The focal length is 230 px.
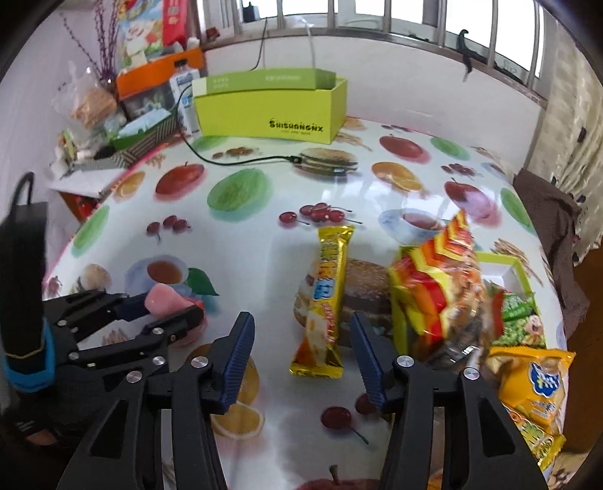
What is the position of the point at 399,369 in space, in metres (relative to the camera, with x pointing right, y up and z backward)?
(0.036, -0.041, -0.071)

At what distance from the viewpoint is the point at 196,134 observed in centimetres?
42.2

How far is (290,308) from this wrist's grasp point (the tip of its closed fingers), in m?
0.057

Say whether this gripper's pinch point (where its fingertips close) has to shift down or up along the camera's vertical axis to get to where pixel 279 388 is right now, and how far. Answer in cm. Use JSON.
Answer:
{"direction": "down", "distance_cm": 5.8}

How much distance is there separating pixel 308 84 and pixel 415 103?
0.367 m

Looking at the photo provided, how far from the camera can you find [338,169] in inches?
11.88

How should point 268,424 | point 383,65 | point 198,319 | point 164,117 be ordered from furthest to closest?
point 164,117 → point 383,65 → point 198,319 → point 268,424

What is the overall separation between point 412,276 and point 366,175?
0.222 metres

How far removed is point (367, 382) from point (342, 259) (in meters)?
0.117

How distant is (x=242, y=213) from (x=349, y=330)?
16.9cm

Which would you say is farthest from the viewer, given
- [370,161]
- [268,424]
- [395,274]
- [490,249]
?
[370,161]

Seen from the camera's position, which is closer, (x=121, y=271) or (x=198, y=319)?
(x=198, y=319)

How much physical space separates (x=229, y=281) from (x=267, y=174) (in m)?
0.166

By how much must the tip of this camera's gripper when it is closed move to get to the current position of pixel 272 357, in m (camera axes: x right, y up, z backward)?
(-0.022, -0.039, -0.032)

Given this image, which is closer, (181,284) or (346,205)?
(181,284)

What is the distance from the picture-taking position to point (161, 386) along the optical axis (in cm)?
6.3

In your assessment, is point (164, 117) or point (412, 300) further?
point (164, 117)

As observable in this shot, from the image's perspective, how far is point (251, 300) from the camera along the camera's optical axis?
0.622 ft

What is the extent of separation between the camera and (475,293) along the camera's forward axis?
112 millimetres

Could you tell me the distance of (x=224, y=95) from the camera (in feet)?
1.039

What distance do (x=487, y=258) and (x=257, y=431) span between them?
246mm

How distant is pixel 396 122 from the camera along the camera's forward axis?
20.20 inches

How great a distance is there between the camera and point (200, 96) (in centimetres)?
33.0

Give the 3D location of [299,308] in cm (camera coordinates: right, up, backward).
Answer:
(-0.1, -4.2, -18.4)

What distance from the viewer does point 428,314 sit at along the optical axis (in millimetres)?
110

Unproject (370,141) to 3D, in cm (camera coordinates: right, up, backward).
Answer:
(12.4, 20.3, -36.2)

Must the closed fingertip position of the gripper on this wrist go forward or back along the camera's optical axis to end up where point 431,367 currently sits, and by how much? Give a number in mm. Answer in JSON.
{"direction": "back", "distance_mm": 25}
